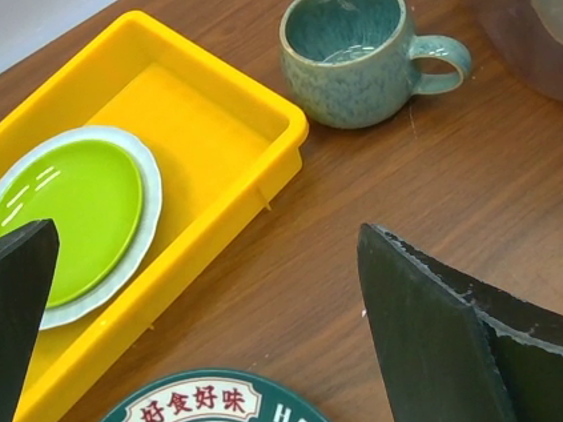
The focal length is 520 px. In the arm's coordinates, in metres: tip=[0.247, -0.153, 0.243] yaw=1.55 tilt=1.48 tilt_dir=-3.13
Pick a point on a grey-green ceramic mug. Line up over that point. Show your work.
Grey-green ceramic mug: at (329, 49)
Spot straight below the gripper: (341, 393)
Error right in the image ≈ 0.031 m, after correcting for the viewing angle (in raw pixels, the point is left of the landing spot)
Error up in the image ≈ 0.260 m
Image right, in the arm's axes = (cos(yaw), sin(yaw)) = (cos(1.55), sin(1.55)) = (0.021, 1.000)
Image up, in the arm's axes = (-sin(yaw), cos(yaw)) = (-1.000, 0.021)
Move = error right · image right + error up · image up = 0.031 · (0.021, 1.000) + 0.260 · (-1.000, 0.021) = (-0.259, 0.036) m
Goal = tip + move = (0.247, -0.153) + (-0.259, 0.036) = (-0.012, -0.117) m
Length of the move = √((-0.259)² + 0.036²) = 0.261 m
Already lined up (within 0.02 m)? 0.261 ≥ 0.02, so no
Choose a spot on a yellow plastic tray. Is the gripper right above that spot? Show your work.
Yellow plastic tray: at (222, 136)
Spot straight below the gripper: (341, 393)
Error right in the image ≈ -0.076 m
Error up in the image ≈ 0.216 m
Image right, in the arm's axes = (cos(yaw), sin(yaw)) = (cos(1.55), sin(1.55)) = (0.021, 1.000)
Image up, in the arm's axes = (-sin(yaw), cos(yaw)) = (-1.000, 0.021)
Move = error right · image right + error up · image up = -0.076 · (0.021, 1.000) + 0.216 · (-1.000, 0.021) = (-0.218, -0.071) m
Goal = tip + move = (0.247, -0.153) + (-0.218, -0.071) = (0.029, -0.224) m
Length of the move = √((-0.218)² + (-0.071)²) = 0.229 m
Lined up (within 0.02 m)? 0.229 ≥ 0.02, so no
